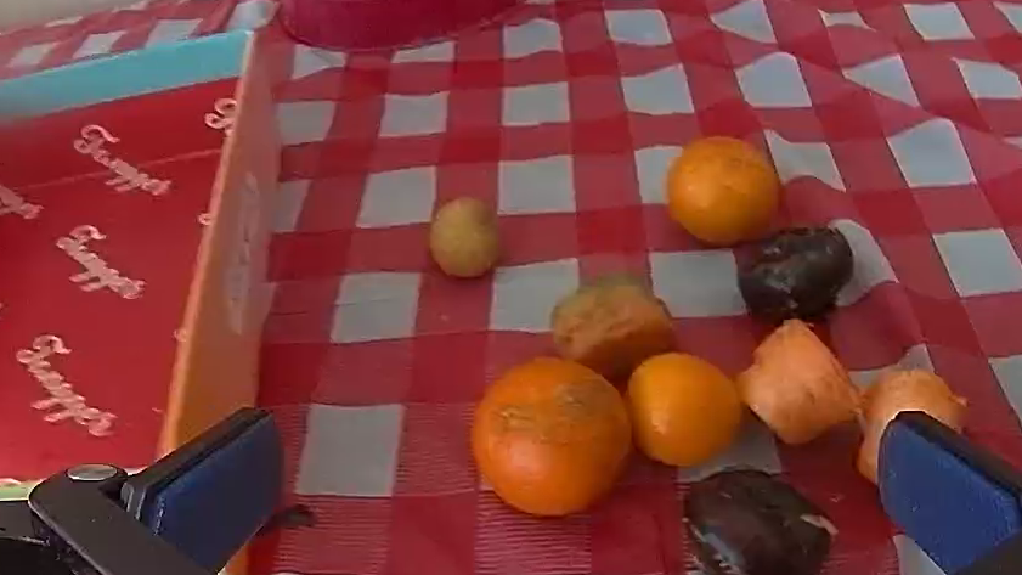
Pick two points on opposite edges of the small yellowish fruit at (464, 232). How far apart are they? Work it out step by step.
True size ≈ 2.9 cm
Edges: (464, 196), (464, 280)
Apparent size = 280 - 196 = 84 px
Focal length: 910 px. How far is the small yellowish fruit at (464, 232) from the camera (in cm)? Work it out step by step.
Distance from the camera = focal length · true size / apparent size = 910 · 2.9 / 84 = 31.4 cm
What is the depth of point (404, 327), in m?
0.30
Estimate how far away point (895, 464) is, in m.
0.13
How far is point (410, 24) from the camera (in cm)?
45.5
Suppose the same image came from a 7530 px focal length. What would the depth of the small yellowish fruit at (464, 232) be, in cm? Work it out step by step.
Distance from the camera = focal length · true size / apparent size = 7530 · 2.9 / 84 = 260.0 cm
